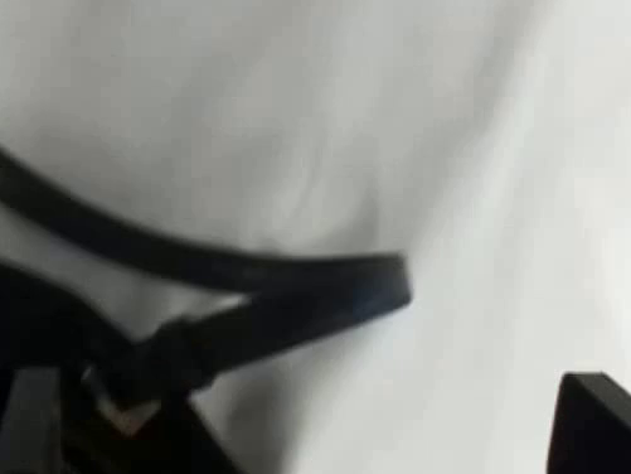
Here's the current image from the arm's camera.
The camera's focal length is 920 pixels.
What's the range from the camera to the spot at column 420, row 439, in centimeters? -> 37
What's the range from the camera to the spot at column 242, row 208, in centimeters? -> 32
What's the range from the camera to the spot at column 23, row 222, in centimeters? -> 30
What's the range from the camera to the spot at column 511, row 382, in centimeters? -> 37
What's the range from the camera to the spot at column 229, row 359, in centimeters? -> 22
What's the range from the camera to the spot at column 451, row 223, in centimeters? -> 35
